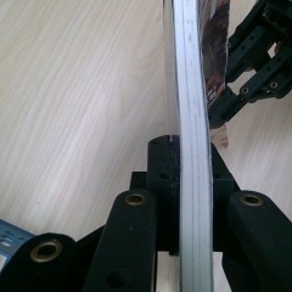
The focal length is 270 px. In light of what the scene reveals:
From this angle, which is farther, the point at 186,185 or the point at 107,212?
the point at 107,212

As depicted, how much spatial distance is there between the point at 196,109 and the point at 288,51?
0.560 ft

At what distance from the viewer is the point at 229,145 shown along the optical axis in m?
0.324

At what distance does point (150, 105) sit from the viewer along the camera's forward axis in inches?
13.66

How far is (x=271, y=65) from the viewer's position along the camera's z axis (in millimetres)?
202

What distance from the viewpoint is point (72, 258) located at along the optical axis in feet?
0.191

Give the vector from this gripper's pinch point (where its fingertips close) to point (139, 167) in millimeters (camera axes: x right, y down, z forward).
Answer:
(-22, 19, 213)

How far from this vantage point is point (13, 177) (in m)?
0.336

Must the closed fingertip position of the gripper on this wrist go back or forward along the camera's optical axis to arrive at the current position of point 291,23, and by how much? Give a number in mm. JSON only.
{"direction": "forward", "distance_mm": 74}

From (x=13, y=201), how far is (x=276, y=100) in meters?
0.353

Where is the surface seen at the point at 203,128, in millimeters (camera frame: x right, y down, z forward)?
(15, -5, 68)

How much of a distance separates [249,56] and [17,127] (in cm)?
29.3

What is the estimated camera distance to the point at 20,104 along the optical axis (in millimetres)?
362

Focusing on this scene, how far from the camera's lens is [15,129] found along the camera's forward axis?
35.3 centimetres

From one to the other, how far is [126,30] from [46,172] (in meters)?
0.224

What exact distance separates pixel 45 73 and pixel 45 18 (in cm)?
9.2

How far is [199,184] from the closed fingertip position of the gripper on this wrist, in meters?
0.048

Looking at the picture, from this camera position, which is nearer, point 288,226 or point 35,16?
point 288,226

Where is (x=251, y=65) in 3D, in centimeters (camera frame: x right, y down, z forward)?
(9.6, -7.4, 23.5)

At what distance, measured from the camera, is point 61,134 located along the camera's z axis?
1.134 feet

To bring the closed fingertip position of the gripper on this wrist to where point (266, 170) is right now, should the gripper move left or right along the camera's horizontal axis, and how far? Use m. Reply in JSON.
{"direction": "right", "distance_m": 0.132}

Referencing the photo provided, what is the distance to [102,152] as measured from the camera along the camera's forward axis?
1.099ft

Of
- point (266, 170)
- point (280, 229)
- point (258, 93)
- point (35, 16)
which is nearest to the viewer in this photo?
point (280, 229)

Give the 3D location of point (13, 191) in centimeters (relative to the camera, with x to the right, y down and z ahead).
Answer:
(-16.2, 5.6, 33.1)

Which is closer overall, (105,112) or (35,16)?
(105,112)

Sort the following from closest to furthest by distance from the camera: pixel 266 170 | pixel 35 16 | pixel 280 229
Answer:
pixel 280 229
pixel 266 170
pixel 35 16

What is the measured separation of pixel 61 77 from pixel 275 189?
31.2 centimetres
